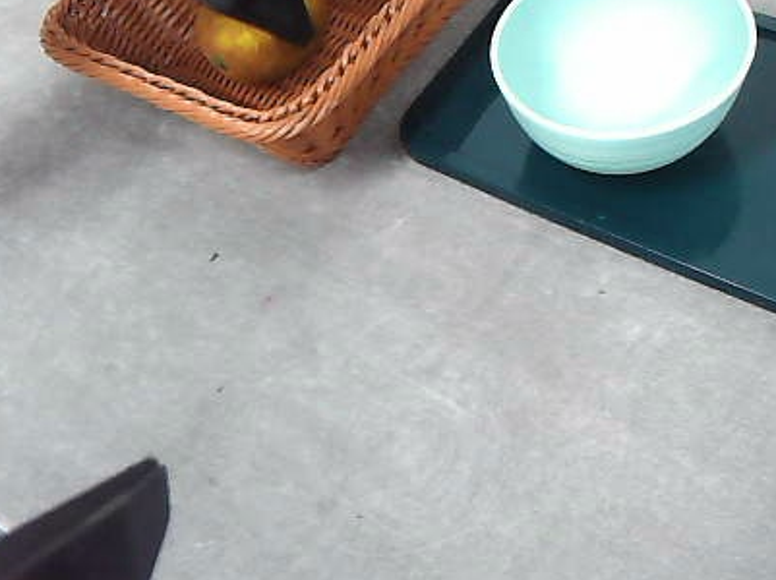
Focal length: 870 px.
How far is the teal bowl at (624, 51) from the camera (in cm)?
40.6
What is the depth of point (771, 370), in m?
0.363
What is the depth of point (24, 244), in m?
0.465
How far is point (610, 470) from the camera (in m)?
0.350
